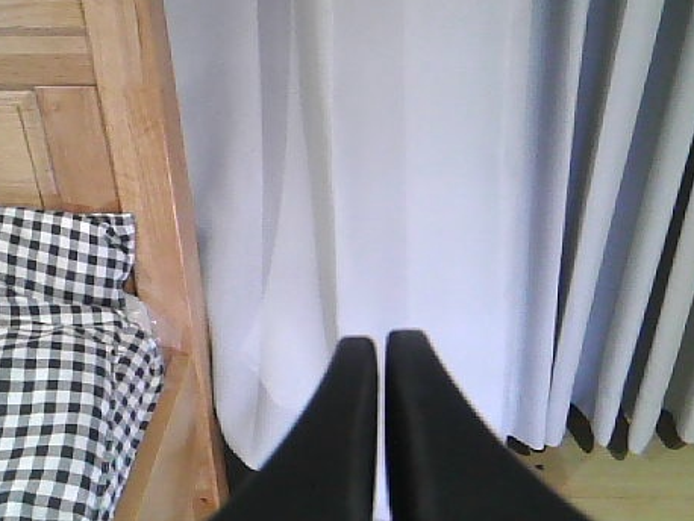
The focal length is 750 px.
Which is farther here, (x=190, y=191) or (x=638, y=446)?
(x=638, y=446)

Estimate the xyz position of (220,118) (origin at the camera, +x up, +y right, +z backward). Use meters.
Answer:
(0.170, -0.152, -0.900)

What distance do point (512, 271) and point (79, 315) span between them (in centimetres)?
51.2

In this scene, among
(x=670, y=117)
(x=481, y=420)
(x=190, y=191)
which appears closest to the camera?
(x=481, y=420)

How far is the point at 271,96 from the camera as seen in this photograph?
2.919 ft

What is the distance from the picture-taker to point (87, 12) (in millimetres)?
712

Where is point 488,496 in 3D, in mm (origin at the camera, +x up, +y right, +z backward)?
(-23, 14, -76)

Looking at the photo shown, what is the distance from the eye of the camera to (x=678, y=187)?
1.007 metres

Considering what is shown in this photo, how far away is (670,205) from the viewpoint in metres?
1.021

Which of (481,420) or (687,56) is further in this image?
(687,56)

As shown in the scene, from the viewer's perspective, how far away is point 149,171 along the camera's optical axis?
0.802m

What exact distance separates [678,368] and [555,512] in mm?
1300

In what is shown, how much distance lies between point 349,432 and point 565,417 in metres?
1.241

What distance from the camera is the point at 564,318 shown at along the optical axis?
3.720 ft

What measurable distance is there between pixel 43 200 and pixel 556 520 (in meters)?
0.849

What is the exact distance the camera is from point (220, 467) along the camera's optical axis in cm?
108.2

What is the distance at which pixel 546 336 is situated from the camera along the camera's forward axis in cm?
114.9

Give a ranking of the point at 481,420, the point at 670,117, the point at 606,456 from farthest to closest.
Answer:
the point at 606,456 → the point at 670,117 → the point at 481,420

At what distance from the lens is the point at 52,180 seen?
32.46 inches

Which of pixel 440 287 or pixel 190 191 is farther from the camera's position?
pixel 440 287

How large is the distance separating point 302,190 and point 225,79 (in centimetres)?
16.0

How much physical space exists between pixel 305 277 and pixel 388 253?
0.110m

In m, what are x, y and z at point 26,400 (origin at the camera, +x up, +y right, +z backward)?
(-0.120, -0.277, -0.682)
